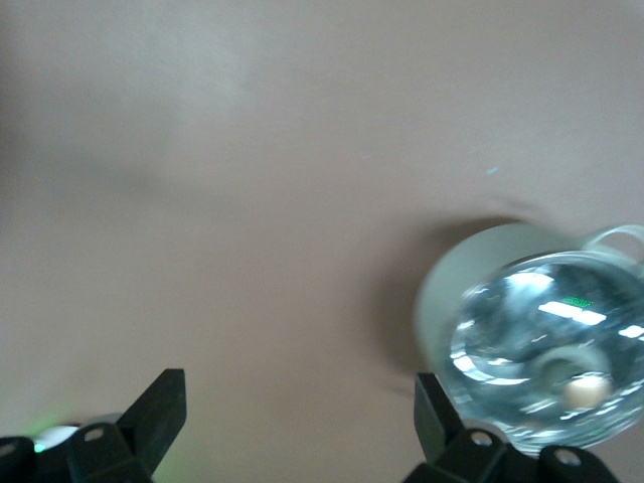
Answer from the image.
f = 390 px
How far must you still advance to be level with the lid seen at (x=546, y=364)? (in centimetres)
21.3 cm
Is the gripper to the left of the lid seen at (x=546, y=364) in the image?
yes
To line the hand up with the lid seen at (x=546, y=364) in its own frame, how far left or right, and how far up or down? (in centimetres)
right by 22.9 cm, down by 7.4 cm
